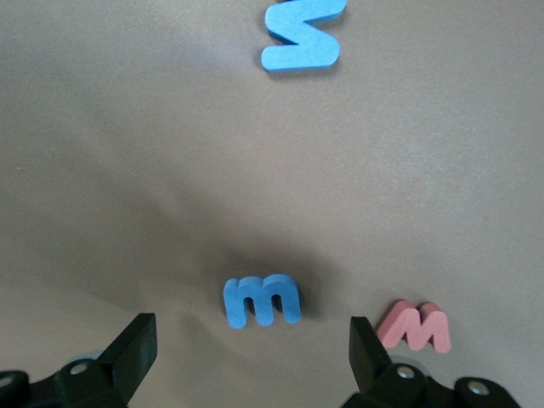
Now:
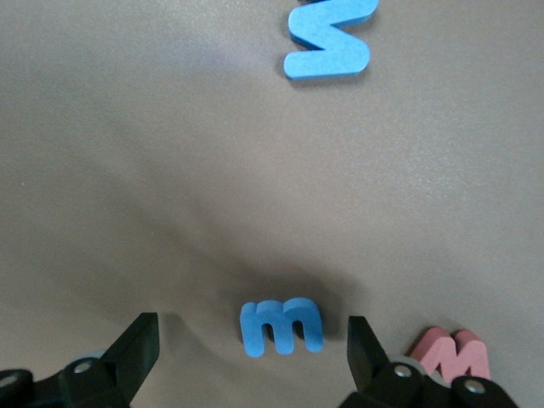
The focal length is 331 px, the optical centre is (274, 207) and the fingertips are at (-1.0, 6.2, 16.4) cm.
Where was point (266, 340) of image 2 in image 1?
[248, 313]
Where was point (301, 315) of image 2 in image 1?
[279, 290]
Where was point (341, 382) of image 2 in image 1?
[317, 351]
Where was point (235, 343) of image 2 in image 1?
[219, 316]
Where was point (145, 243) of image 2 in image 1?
[134, 224]
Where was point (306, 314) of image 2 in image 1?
[284, 288]
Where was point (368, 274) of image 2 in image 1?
[341, 251]
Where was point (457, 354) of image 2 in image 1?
[421, 324]
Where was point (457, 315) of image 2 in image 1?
[423, 290]
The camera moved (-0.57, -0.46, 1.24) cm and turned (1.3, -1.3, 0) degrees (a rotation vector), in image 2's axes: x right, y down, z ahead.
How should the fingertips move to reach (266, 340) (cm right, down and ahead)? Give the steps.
Match in image 1: (248, 313)
Lens distortion: small
With the camera's turn undone = (248, 313) rotated by (-1.3, 1.3, 0) degrees = (255, 321)
Parallax in y = 321 − 340 = -19 px
Pixels from centre = 321 − 207 = 114 px
Depth = (focal length × move down − pixels from centre × move ahead) / parallax = (331 × (-0.46) − 114 × 1.24) / (-19) = (-152.26 − 141.36) / (-19) = -293.62 / (-19) = 15.5 cm
Right of the camera = (x − centre x) × depth / focal length = (266 − 274) × 15.5 / 331 = -0.4 cm
Down from the camera = (y − centre y) × depth / focal length = (340 − 207) × 15.5 / 331 = 6.2 cm
From the fingertips = (right, down, depth) − fingertips = (-0.4, 6.2, 15.5) − (-1.0, 6.2, 16.4) = (0.6, 0.0, -0.9) cm
Would the fingertips close on that exact spot? yes
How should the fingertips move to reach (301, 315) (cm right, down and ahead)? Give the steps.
Match in image 1: (279, 290)
Lens distortion: small
With the camera's turn undone = (279, 290) rotated by (-1.3, 1.3, 0) degrees = (287, 298)
Parallax in y = 298 − 315 = -17 px
Pixels from centre = 298 − 207 = 91 px
Depth = (focal length × move down − pixels from centre × move ahead) / parallax = (331 × (-0.46) − 91 × 1.24) / (-17) = (-152.26 − 112.84) / (-17) = -265.1 / (-17) = 15.6 cm
Right of the camera = (x − centre x) × depth / focal length = (301 − 274) × 15.6 / 331 = 1.3 cm
Down from the camera = (y − centre y) × depth / focal length = (315 − 207) × 15.6 / 331 = 5.1 cm
From the fingertips = (right, down, depth) − fingertips = (1.3, 5.1, 15.6) − (-1.0, 6.2, 16.4) = (2.3, -1.1, -0.8) cm
Would the fingertips close on that exact spot? maybe
